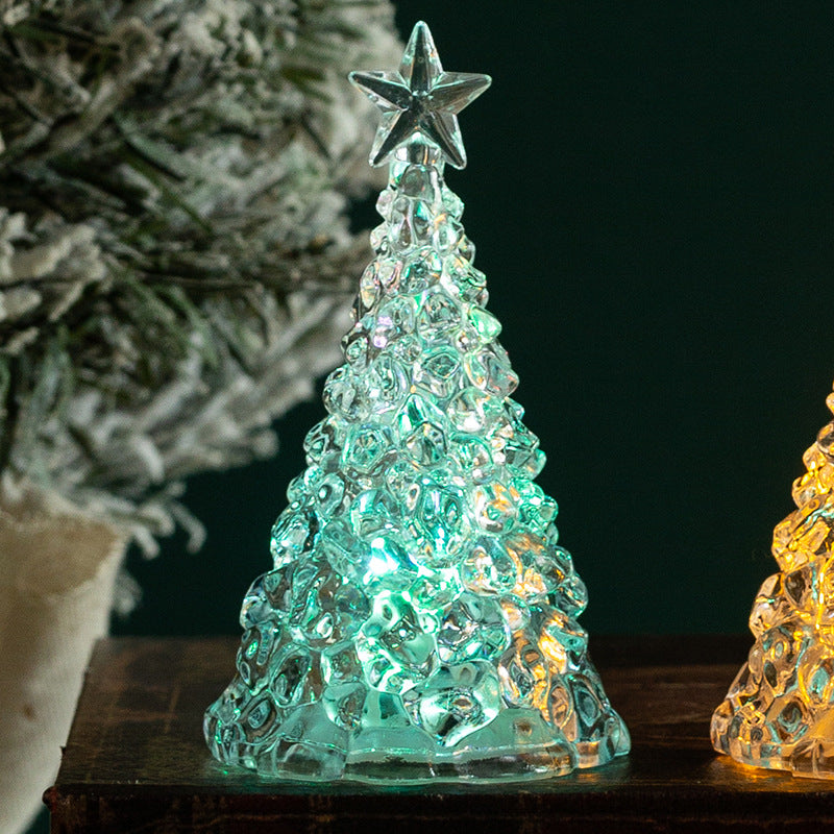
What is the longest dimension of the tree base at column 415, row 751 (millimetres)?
Around 66 mm.
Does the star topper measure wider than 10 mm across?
Yes.
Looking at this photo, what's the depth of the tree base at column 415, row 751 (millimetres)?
Around 318 mm.
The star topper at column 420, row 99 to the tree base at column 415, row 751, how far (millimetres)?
Around 106 mm.
